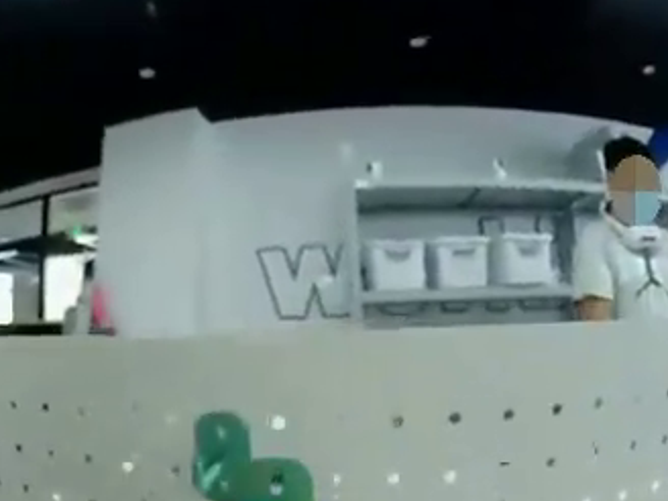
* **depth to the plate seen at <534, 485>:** 16.5 cm
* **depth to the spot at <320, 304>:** 267.2 cm
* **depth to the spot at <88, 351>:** 18.1 cm
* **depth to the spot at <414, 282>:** 207.6 cm
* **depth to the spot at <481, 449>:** 16.9 cm
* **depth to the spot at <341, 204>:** 277.2 cm
